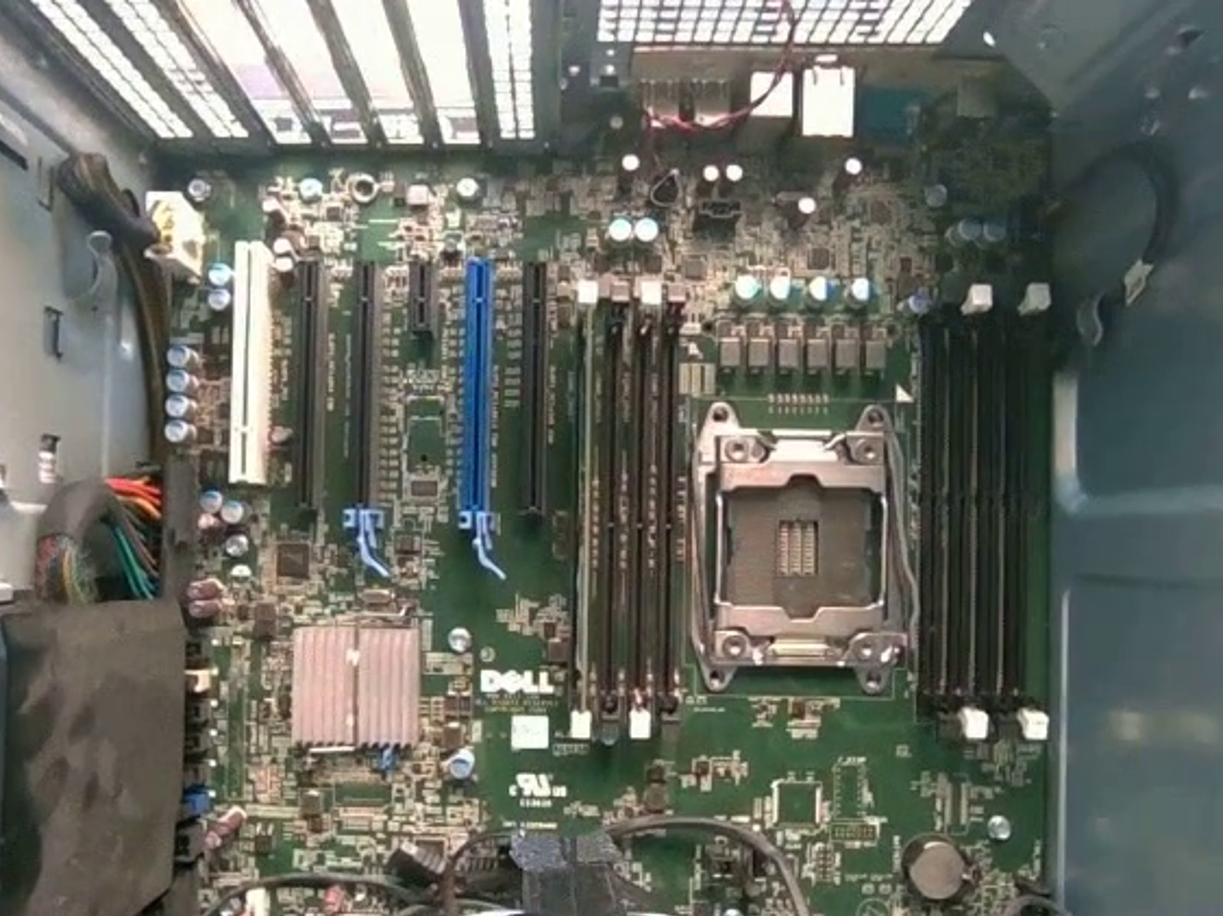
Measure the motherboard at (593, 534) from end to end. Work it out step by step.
True size ≈ 30.7 cm
Endpoints: (204, 537), (1044, 531)
Size in the image = √((1044 − 204)² + (537 − 531)²) = 840 px
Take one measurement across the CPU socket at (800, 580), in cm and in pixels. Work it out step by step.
True size ≈ 8.4 cm
Endpoints: (799, 665), (802, 430)
Size in the image = √((802 − 799)² + (665 − 430)²) = 235 px
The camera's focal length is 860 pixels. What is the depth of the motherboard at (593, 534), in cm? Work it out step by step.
Depth = focal length × true size / size in the image = 860 × 30.7 / 840 = 31.4 cm
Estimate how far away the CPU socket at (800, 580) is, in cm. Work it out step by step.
Depth = focal length × true size / size in the image = 860 × 8.4 / 235 = 30.7 cm
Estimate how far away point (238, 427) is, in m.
0.302
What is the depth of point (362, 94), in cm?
27.9
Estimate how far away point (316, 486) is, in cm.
30.8
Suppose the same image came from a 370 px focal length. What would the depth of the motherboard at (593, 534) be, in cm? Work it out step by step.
Depth = focal length × true size / size in the image = 370 × 30.7 / 840 = 13.5 cm
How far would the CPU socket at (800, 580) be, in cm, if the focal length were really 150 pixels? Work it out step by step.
Depth = focal length × true size / size in the image = 150 × 8.4 / 235 = 5.4 cm
